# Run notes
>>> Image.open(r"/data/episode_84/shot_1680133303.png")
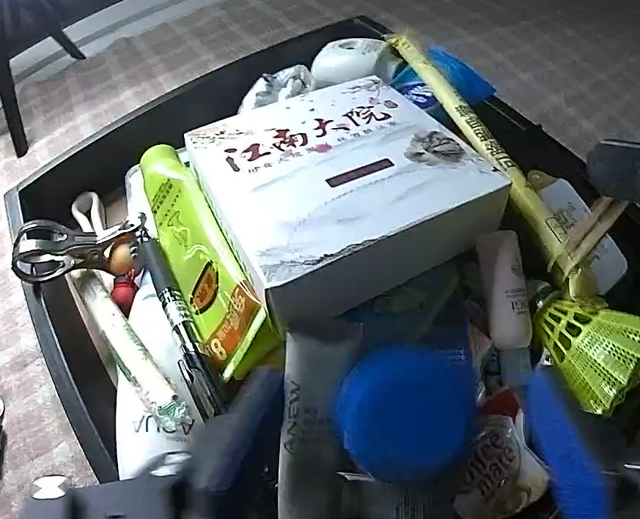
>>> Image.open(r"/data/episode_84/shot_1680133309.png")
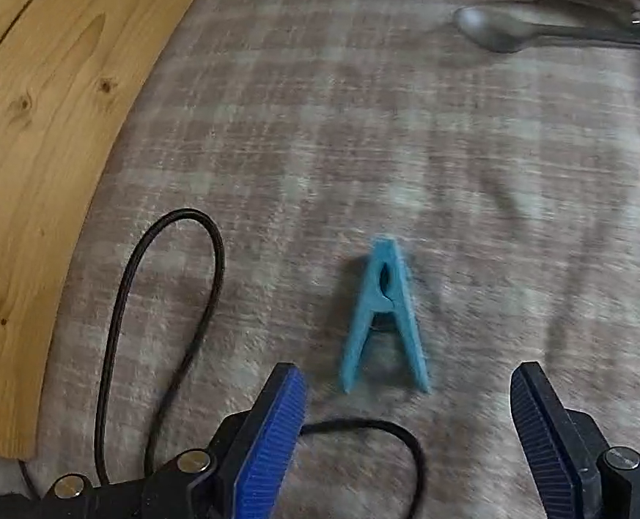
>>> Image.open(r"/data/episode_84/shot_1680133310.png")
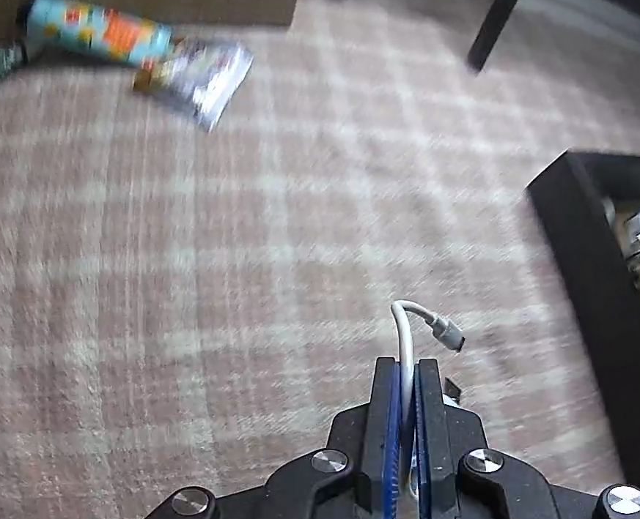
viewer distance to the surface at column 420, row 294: 22.0 centimeters
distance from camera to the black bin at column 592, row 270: 22.4 centimeters
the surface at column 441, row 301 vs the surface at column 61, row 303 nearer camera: the surface at column 61, row 303
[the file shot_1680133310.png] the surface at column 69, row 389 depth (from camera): 16.6 centimeters
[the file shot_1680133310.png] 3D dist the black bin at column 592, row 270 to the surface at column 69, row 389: 27.5 centimeters
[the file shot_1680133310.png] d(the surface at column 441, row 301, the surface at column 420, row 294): 1.2 centimeters
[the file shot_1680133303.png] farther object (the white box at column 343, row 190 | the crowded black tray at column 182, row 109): the crowded black tray
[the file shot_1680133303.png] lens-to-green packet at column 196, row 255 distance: 19.8 centimeters
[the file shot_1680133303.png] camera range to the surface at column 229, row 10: 44.0 centimeters
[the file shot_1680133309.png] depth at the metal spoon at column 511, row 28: 23.1 centimeters
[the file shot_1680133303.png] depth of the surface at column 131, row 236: 23.0 centimeters
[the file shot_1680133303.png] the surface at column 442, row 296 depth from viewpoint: 18.8 centimeters
